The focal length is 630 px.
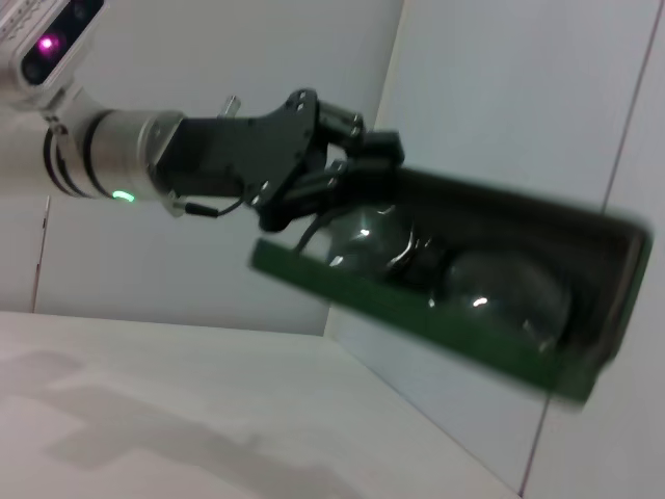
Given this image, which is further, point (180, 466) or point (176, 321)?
point (176, 321)

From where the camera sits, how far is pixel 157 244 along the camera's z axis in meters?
0.779

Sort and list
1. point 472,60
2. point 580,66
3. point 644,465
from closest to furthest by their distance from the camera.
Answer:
point 644,465
point 580,66
point 472,60

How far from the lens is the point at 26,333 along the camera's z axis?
0.667m

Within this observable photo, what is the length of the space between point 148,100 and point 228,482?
0.452 meters

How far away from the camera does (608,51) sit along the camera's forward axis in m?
0.549

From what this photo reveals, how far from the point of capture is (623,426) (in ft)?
1.618

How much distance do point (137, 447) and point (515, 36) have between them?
528mm

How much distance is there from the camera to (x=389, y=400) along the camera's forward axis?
0.728m

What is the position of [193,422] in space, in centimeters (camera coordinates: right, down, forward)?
(-13.0, 15.2, 56.2)

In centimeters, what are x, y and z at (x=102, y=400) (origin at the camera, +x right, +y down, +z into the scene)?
(-20.9, 13.1, 55.8)

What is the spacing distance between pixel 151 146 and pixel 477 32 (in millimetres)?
465

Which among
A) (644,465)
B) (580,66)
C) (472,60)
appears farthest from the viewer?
(472,60)

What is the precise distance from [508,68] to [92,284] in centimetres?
53.2

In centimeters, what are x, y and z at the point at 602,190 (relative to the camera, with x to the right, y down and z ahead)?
(22.2, -5.1, 53.6)

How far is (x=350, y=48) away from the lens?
0.829 meters

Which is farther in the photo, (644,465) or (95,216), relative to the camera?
(95,216)

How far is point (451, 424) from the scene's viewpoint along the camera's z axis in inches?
26.16

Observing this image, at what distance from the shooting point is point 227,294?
834 mm

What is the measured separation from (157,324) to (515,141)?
0.479m

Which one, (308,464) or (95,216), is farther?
(95,216)

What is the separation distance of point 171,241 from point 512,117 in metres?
0.428

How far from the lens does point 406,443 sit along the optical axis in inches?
24.92
